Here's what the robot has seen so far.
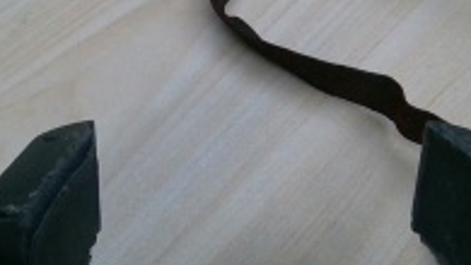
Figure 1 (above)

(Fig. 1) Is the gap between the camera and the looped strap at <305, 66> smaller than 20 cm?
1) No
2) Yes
2
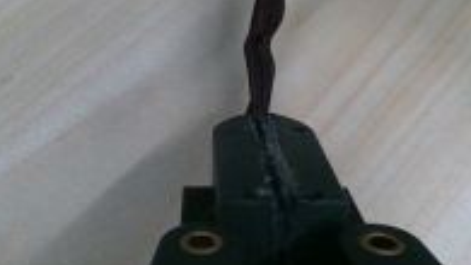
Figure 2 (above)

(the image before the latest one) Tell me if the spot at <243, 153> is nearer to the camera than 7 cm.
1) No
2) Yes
1
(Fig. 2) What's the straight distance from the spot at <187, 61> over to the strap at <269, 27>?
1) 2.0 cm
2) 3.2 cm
1
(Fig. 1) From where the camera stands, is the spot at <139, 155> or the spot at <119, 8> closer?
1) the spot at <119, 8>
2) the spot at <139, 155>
2
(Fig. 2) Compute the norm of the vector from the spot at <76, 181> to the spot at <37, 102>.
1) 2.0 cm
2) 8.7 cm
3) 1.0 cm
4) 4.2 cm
1
